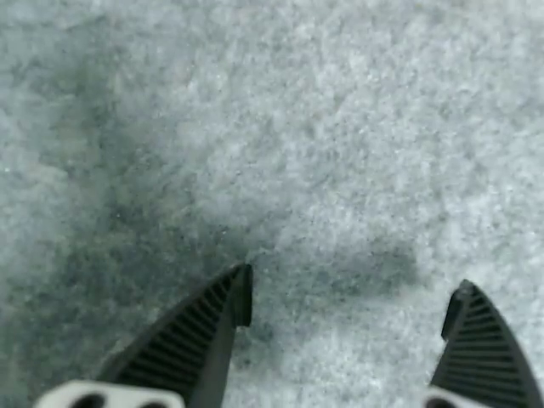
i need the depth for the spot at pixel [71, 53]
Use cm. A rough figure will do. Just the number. 15
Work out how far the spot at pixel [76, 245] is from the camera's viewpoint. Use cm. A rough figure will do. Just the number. 14
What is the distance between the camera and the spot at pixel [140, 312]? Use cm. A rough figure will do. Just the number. 13
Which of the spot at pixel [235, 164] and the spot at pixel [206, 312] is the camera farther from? spot at pixel [235, 164]
